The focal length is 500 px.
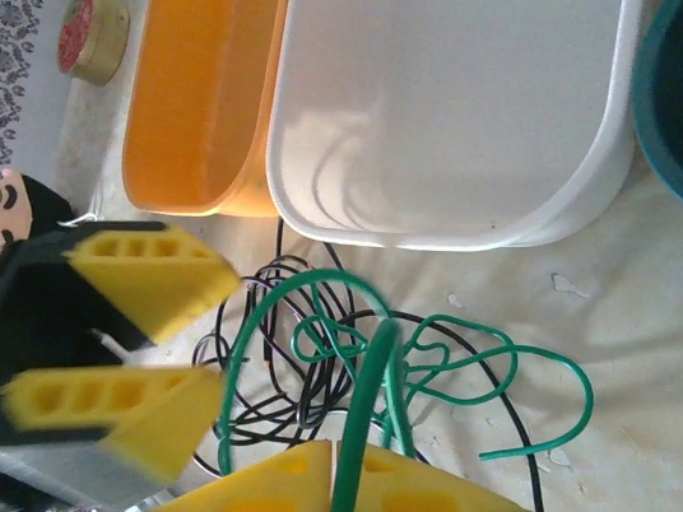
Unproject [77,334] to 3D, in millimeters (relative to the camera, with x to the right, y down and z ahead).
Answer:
(-112, 33, 207)

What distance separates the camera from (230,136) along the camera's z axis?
0.388m

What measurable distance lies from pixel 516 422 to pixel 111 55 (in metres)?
0.547

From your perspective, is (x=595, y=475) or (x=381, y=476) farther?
(x=595, y=475)

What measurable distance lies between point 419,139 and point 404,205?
36 mm

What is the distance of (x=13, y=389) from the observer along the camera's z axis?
0.149 m

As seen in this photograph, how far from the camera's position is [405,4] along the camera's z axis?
0.961 feet

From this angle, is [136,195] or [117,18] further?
[117,18]

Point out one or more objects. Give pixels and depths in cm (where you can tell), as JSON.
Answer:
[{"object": "green cable", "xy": [455, 362]}, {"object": "orange tray", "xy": [199, 96], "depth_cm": 40.0}, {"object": "table", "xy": [659, 349], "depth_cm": 18.9}, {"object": "white tray", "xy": [455, 96], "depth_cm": 26.2}]

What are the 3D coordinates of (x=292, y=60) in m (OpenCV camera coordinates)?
(-0.025, -0.099, 0.258)

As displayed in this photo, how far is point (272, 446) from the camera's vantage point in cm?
31.2

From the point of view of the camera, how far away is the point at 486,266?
0.240m

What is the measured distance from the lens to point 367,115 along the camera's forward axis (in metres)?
0.293

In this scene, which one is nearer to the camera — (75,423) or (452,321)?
(75,423)

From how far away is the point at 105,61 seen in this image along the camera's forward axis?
0.545 m

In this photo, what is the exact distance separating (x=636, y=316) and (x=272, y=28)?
0.309 metres

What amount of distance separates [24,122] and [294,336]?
0.594 m

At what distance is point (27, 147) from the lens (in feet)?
2.237
